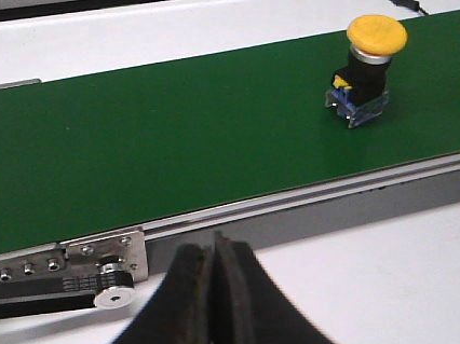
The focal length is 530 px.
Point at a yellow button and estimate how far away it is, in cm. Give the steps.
Position in the image: (376, 35)
Endpoints: (347, 35), (406, 35)
Size in pixels = 406 − 347 = 59 px
Physical size ≈ 3.7 cm
Depth = focal length × physical size / size in pixels = 530 × 3.7 / 59 = 33.2 cm
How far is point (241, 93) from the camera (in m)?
0.413
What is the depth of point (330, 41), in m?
0.453
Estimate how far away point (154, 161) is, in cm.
36.9
